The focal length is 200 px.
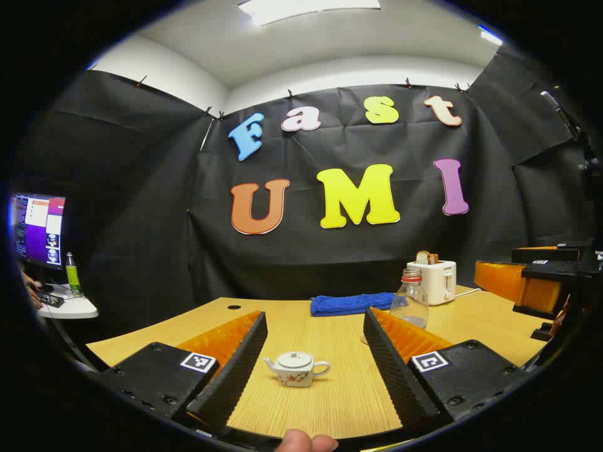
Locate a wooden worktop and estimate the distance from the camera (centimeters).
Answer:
[321, 326], 48.7 centimeters

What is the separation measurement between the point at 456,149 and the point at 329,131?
64.1 centimetres

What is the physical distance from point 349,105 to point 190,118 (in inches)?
38.50

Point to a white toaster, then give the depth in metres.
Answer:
(439, 281), 0.465 metres

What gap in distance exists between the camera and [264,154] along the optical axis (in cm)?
99.1

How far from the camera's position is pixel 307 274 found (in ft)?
2.61

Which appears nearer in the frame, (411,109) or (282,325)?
(282,325)

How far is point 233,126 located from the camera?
1083 millimetres

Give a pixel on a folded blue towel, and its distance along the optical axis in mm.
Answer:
(349,304), 609 mm

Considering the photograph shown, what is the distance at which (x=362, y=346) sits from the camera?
0.34 m

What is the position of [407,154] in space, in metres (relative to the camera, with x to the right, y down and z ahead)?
(0.468, -0.375, 0.761)

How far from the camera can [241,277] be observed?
2.839 feet

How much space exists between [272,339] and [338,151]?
879 millimetres

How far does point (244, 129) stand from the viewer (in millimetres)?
1062

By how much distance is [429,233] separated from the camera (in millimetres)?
681

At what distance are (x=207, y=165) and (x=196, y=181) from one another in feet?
0.41

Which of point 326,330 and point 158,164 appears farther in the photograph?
point 158,164

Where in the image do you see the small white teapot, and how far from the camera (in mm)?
(298, 368), 205 mm

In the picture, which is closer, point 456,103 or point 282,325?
point 282,325

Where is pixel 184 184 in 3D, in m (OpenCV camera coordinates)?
(-0.646, -0.258, 0.948)

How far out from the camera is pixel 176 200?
89.9 centimetres
